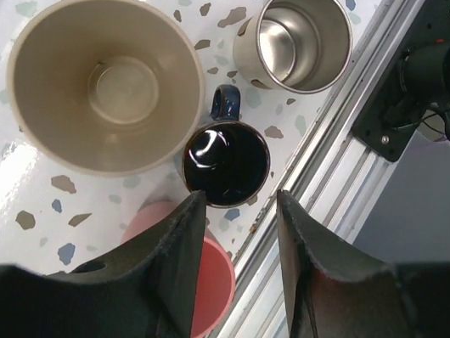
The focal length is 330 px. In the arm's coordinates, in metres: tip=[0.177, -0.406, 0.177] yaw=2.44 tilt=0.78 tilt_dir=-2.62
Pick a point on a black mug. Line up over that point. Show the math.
Black mug: pixel (227, 164)
Spot straight below the gripper: (196, 146)
Offset right in the picture ≈ 0.022 m
Offset up in the picture ≈ -0.014 m
Picture right, in the arm's axes = (cos(yaw), sin(yaw)) = (cos(2.44), sin(2.44)) = (-0.764, 0.645)
Picture up, in the arm's axes = (-sin(yaw), cos(yaw)) = (-0.645, -0.764)
Move = offset right × picture right + offset up × picture up = 0.022 × (-0.764, 0.645) + (-0.014) × (-0.645, -0.764) = (-0.008, 0.025) m
New position = tip + move = (0.177, -0.406) + (-0.008, 0.025) = (0.169, -0.381) m
Distance to move = √((-0.008)² + 0.025²) = 0.026 m
Lined up already (within 0.02 m)? 0.026 ≥ 0.02, so no
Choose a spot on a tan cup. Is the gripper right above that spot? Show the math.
Tan cup: pixel (104, 83)
Spot straight below the gripper: (196, 146)
Offset right in the picture ≈ -0.072 m
Offset up in the picture ≈ 0.052 m
Picture right, in the arm's axes = (cos(yaw), sin(yaw)) = (cos(2.44), sin(2.44)) = (-0.764, 0.645)
Picture up, in the arm's axes = (-sin(yaw), cos(yaw)) = (-0.645, -0.764)
Move = offset right × picture right + offset up × picture up = -0.072 × (-0.764, 0.645) + 0.052 × (-0.645, -0.764) = (0.021, -0.086) m
New position = tip + move = (0.177, -0.406) + (0.021, -0.086) = (0.198, -0.492) m
Distance to move = √(0.021² + (-0.086)²) = 0.089 m
Lined up (within 0.02 m)? 0.089 ≥ 0.02, so no
